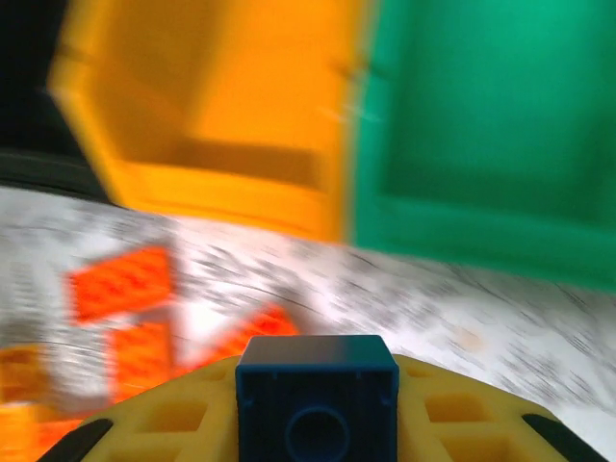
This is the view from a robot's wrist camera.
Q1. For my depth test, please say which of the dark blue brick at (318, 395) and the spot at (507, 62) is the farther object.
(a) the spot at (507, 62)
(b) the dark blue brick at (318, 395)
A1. a

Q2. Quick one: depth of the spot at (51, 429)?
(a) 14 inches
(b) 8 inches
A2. b

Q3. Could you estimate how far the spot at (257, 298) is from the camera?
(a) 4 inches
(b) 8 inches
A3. b

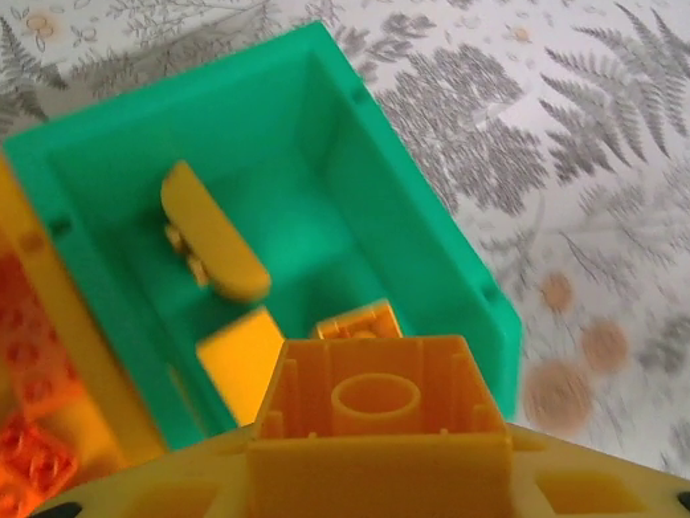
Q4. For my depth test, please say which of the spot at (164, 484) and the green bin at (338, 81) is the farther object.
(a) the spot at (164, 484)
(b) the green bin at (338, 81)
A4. b

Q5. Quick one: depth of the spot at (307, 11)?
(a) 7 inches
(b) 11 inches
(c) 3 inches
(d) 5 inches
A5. b

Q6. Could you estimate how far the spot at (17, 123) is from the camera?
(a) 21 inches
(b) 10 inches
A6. b

